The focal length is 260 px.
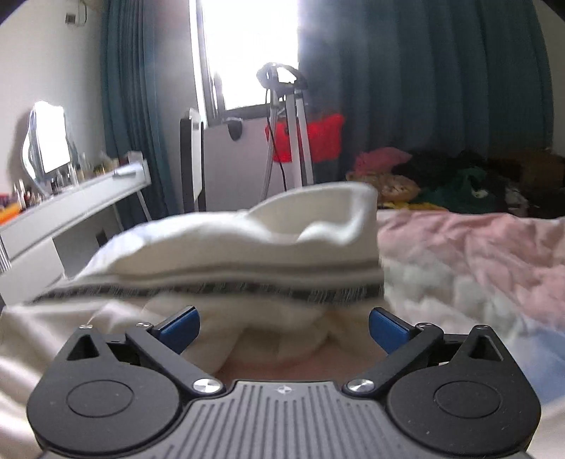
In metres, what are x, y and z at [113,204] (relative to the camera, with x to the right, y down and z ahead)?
(-1.219, -0.293, 1.550)

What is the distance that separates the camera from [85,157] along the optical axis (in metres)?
1.196

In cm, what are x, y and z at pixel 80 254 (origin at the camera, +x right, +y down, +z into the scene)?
(-130.2, 4.8, 128.5)

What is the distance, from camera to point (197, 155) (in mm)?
925

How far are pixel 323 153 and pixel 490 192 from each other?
74.2 centimetres

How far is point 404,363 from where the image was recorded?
69 millimetres

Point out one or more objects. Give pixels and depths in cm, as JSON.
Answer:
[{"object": "white desk", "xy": [71, 205], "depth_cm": 88.1}]

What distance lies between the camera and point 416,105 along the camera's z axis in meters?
1.142

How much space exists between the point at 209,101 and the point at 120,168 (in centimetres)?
71.0

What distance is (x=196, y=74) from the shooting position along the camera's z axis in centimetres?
133.5

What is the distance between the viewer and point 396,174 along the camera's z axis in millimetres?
1072

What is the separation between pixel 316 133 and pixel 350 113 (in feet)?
1.281

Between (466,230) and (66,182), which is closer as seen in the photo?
(466,230)

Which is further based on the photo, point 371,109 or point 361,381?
point 371,109

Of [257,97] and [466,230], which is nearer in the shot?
[466,230]

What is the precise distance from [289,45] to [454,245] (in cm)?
148.3

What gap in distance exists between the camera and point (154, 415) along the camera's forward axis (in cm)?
4.6

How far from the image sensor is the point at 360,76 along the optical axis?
1.129 meters
